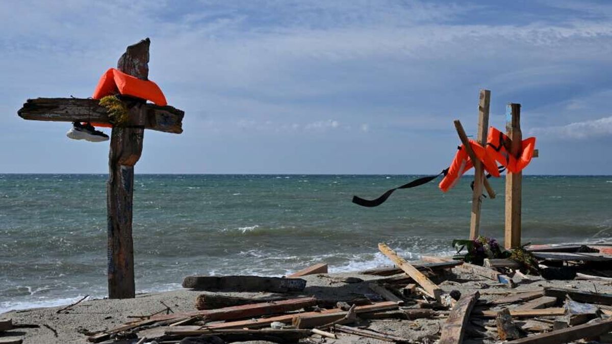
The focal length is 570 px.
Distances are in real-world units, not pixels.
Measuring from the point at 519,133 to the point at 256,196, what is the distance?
37.4m

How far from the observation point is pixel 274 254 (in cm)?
1641

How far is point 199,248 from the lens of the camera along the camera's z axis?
1747 centimetres

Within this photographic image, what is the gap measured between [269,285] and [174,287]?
13.8ft

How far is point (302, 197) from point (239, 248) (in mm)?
28616

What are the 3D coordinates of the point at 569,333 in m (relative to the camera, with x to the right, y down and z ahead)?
(2.45, 1.50, 5.29)

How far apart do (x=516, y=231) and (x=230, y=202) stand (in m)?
31.5

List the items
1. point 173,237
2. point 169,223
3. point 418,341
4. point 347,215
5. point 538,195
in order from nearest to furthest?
point 418,341, point 173,237, point 169,223, point 347,215, point 538,195

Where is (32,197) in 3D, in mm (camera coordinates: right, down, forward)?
(-20475, 1946, 42469)

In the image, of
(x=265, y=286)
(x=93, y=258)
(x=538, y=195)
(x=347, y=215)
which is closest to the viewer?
(x=265, y=286)

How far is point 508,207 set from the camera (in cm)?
1056

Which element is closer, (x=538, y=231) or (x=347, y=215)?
(x=538, y=231)

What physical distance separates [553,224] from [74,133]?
23.4 meters

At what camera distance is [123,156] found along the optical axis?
7297 millimetres

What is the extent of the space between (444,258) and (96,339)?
269 inches

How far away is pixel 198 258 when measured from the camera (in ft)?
51.0

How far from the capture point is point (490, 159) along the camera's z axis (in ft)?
33.1

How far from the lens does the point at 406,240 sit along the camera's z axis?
19.5 metres

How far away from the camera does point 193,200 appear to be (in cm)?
4291

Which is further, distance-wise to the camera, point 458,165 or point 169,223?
point 169,223

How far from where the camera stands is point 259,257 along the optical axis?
15.5 meters

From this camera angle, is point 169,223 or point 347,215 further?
point 347,215

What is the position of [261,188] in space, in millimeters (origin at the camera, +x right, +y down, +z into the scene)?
(-5086, 1860, 64688)
